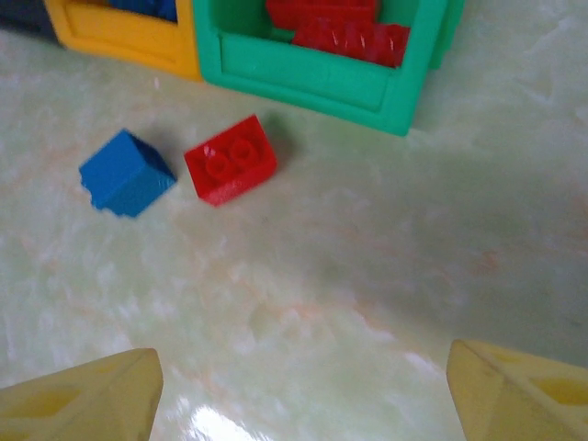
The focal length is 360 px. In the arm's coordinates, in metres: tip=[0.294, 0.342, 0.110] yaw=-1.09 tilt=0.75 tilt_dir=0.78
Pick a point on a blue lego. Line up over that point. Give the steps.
Blue lego: pixel (126, 173)
Spot straight below the gripper: (354, 341)
Offset right in the picture ≈ -0.119 m
Offset up in the picture ≈ 0.094 m
Picture right, in the arm's axes = (cos(yaw), sin(yaw)) = (cos(-1.09), sin(-1.09)) = (0.462, -0.887)
Picture up, in the arm's axes = (-sin(yaw), cos(yaw)) = (0.887, 0.462)
Move = offset right × picture right + offset up × picture up = -0.119 × (0.462, -0.887) + 0.094 × (0.887, 0.462) = (0.028, 0.149) m
Goal = tip + move = (0.294, 0.342) + (0.028, 0.149) = (0.322, 0.491) m
Distance to move = √(0.028² + 0.149²) = 0.152 m
Lined up before the move (within 0.02 m)? 0.152 ≥ 0.02, so no
